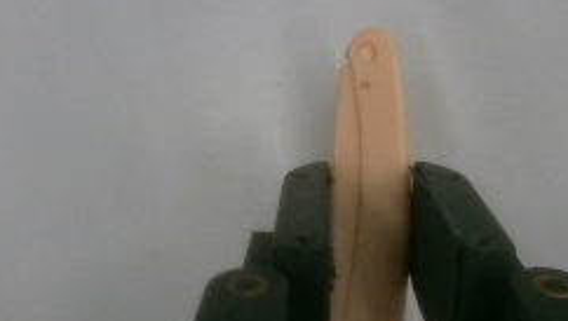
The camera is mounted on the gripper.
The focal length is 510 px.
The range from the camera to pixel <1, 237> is 13.8 cm.
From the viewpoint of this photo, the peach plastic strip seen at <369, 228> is 8.5 cm away.
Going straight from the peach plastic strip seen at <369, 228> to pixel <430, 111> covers 6.1 cm.
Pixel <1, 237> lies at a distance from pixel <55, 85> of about 4.3 cm.
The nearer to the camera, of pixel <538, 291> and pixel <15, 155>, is pixel <538, 291>.
